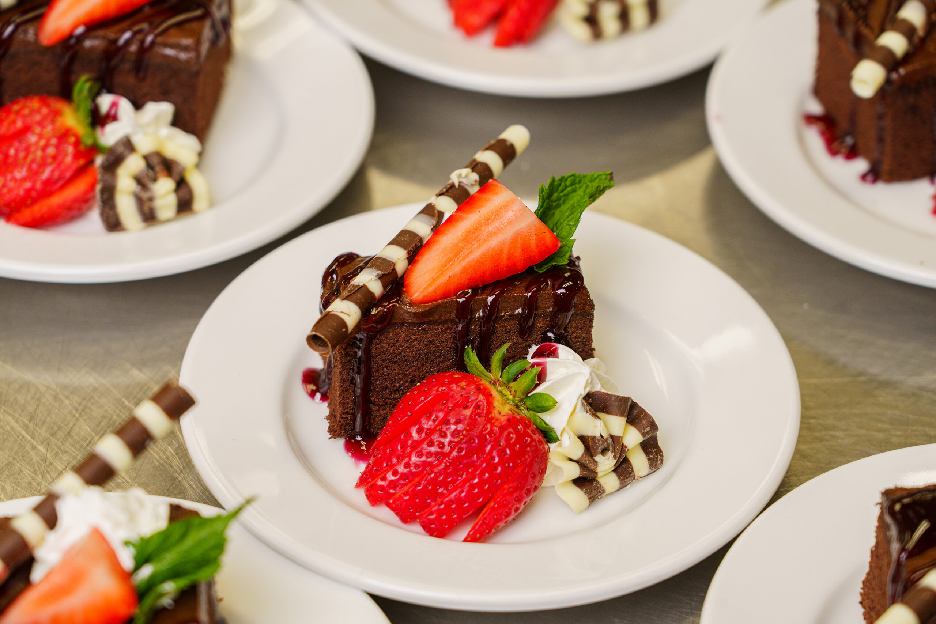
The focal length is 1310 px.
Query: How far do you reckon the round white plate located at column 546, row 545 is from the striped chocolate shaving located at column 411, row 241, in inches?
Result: About 3.9 in apart.
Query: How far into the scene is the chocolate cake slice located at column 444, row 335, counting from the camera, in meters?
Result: I'd say 0.389 m.
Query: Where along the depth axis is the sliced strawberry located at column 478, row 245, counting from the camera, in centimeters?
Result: 38.3 cm or so.
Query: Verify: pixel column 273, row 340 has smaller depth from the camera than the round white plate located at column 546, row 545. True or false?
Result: False.
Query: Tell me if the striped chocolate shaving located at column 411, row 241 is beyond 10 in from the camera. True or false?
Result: True.
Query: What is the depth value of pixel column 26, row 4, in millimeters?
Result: The depth is 498 mm.
